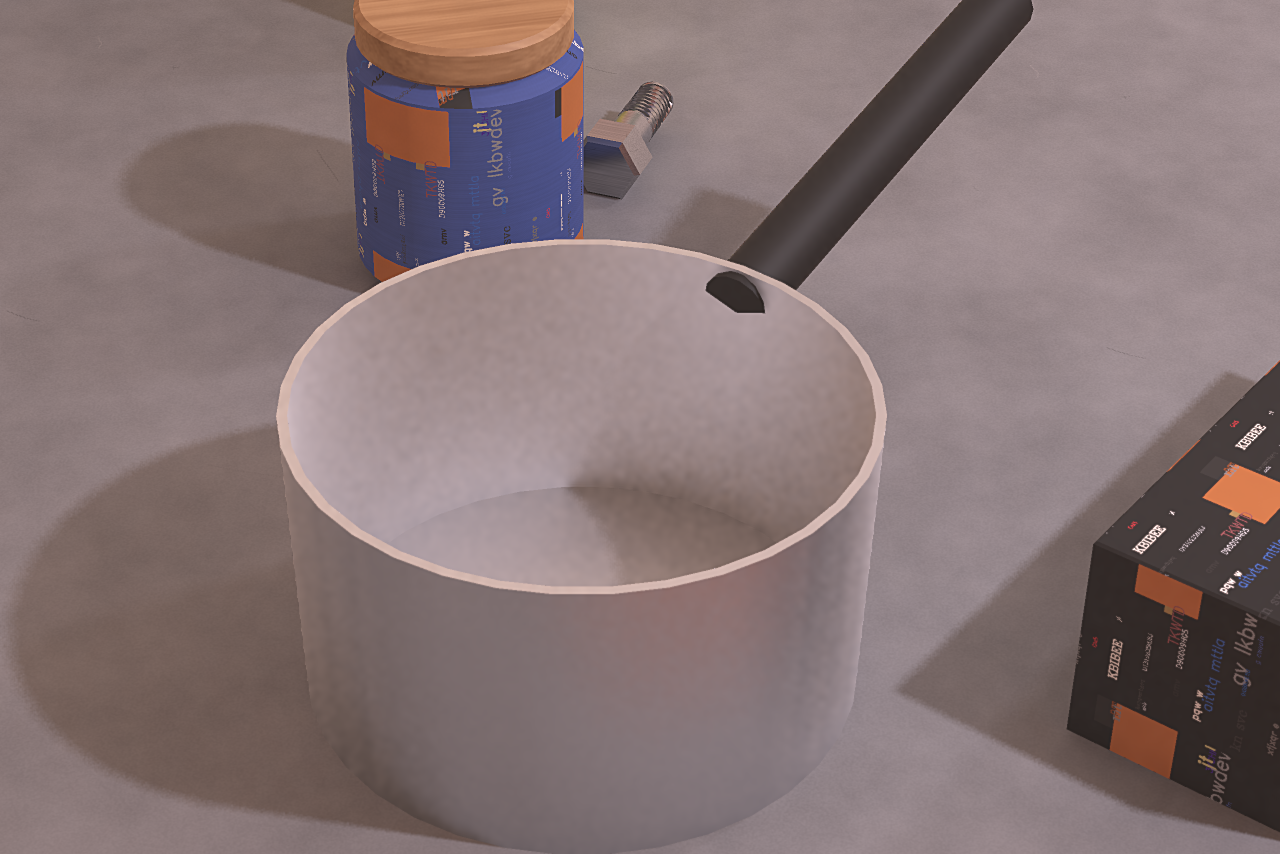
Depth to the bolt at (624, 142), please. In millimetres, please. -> 995 millimeters
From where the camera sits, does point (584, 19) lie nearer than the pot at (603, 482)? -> Nope
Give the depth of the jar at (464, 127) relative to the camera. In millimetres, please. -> 896 millimeters
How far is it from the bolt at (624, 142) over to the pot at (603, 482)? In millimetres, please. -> 188 millimeters
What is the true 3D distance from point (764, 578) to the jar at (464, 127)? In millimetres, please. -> 269 millimeters
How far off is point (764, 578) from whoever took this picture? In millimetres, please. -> 686 millimeters
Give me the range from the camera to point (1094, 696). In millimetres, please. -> 756 millimeters
